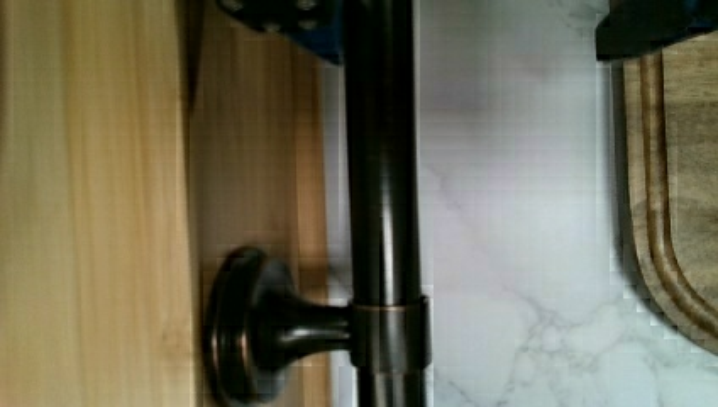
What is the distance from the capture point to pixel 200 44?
0.447ft

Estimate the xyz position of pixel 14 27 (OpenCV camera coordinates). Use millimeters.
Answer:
(-85, -41, 126)

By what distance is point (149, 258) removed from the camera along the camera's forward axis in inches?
4.76

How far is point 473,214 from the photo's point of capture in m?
0.24

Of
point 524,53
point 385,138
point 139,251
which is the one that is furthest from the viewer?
point 524,53

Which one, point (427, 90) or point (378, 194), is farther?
point (427, 90)

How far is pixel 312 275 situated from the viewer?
23.1cm

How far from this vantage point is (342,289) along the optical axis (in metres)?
0.24

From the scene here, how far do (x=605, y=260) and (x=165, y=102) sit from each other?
0.19 m

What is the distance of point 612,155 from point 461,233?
7.1 centimetres

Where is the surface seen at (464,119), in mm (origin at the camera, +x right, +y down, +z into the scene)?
(44, -35, 235)

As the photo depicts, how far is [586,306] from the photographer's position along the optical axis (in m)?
0.23

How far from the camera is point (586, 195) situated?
22.5 cm

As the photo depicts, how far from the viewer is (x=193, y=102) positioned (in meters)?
0.13

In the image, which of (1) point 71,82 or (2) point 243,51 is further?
(2) point 243,51

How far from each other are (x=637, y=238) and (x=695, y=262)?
2.4 cm

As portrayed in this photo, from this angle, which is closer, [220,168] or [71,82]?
[71,82]

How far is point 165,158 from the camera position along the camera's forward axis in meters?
0.12

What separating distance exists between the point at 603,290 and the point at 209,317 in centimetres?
16.7

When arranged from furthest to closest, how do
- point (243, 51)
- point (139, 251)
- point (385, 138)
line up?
point (243, 51) > point (385, 138) > point (139, 251)

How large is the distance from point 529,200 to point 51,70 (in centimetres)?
18.3

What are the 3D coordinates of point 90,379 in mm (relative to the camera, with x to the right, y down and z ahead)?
(-66, 43, 125)
